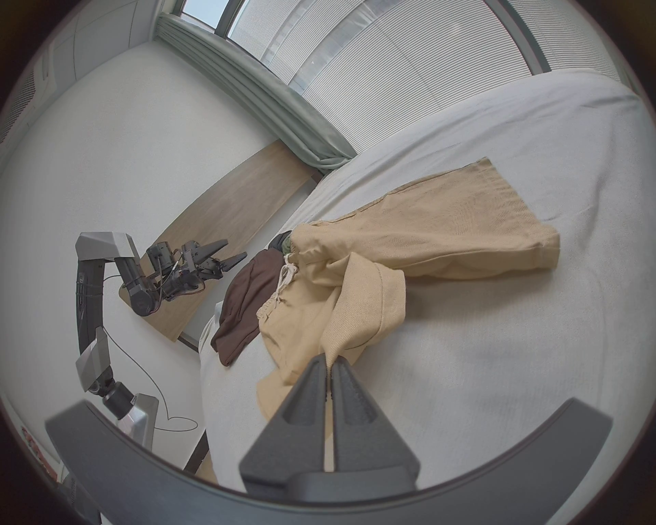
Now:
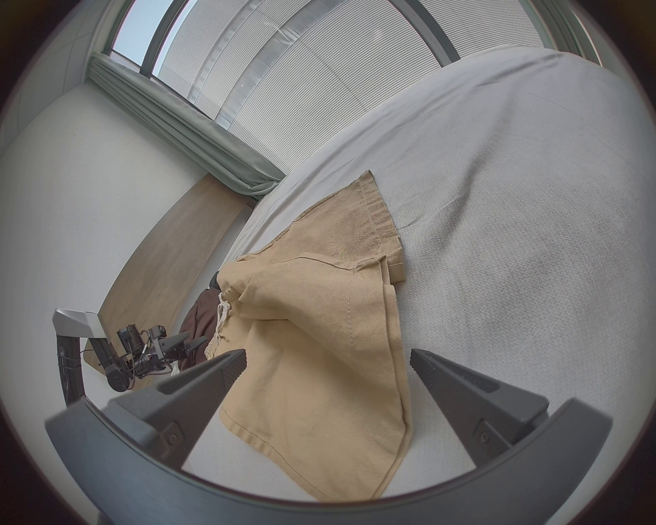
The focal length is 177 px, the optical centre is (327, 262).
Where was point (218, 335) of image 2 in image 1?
[278, 298]
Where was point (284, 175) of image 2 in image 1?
[356, 154]
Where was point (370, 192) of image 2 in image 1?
[495, 178]
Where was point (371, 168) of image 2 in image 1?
[487, 156]
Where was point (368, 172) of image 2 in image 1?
[486, 159]
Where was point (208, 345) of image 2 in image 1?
[263, 304]
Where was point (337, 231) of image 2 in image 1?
[462, 209]
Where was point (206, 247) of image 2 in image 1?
[266, 210]
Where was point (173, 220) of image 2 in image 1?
[238, 178]
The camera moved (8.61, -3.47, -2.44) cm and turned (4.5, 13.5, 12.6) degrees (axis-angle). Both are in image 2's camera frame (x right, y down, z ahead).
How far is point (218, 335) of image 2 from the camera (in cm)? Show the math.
Same point in image 1: (278, 298)
Lens distortion: too large to triangulate
Depth by eye ≈ 35.0 cm
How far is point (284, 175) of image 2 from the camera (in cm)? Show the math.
Same point in image 1: (356, 154)
Lens distortion: too large to triangulate
Depth by eye ≈ 123.9 cm
